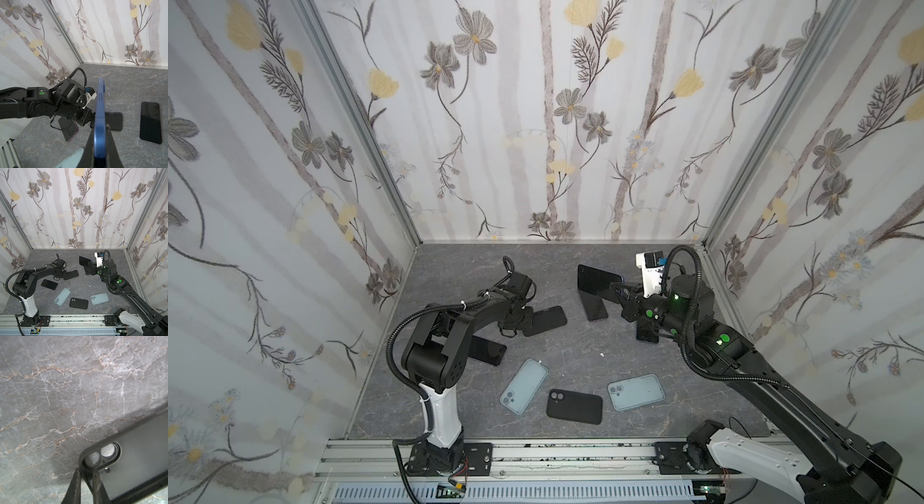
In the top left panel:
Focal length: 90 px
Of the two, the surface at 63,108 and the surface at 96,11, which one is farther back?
the surface at 96,11

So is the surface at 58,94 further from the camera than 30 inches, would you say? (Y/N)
N

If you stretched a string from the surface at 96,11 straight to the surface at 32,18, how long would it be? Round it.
16 inches

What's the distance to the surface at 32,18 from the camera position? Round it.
26 inches

